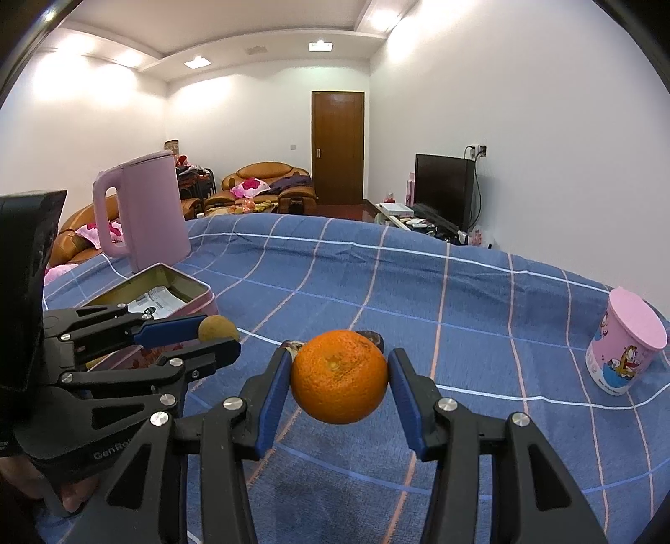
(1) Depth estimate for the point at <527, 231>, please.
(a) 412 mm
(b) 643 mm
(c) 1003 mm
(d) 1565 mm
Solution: (c)
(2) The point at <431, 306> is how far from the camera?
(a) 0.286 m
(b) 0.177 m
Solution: (a)
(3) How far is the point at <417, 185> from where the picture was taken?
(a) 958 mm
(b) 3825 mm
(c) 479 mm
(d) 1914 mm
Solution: (d)
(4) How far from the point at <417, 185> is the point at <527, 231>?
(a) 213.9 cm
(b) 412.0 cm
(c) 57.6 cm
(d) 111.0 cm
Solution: (d)
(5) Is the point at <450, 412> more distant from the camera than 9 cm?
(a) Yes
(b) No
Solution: (b)
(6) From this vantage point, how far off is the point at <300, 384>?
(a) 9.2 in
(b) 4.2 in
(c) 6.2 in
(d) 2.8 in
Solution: (b)
